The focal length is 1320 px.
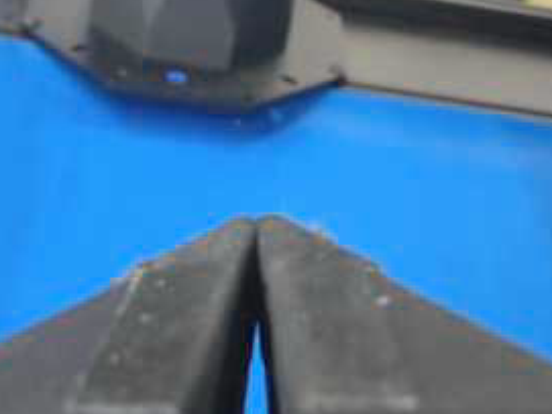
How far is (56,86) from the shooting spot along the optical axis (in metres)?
0.79

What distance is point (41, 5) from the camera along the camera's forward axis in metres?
0.83

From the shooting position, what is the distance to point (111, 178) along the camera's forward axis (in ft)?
2.34

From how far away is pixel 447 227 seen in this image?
2.390 ft

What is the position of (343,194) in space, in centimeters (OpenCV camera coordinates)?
(3.7, -0.7, 73.9)

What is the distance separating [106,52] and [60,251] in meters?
0.18

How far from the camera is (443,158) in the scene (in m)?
0.80

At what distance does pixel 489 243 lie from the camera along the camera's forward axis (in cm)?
72.1

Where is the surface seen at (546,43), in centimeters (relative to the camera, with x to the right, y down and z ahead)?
(20.0, -12.1, 98.1)

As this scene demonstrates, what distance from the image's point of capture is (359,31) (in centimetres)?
94.8

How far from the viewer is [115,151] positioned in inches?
28.99

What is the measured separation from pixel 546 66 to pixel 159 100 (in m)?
0.31

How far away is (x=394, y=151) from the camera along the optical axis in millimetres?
792

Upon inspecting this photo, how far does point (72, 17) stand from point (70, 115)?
0.09m

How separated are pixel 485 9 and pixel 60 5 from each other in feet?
1.06

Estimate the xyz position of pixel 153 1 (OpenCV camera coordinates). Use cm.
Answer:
(-7.0, -11.7, 75.4)

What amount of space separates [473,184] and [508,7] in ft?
0.84
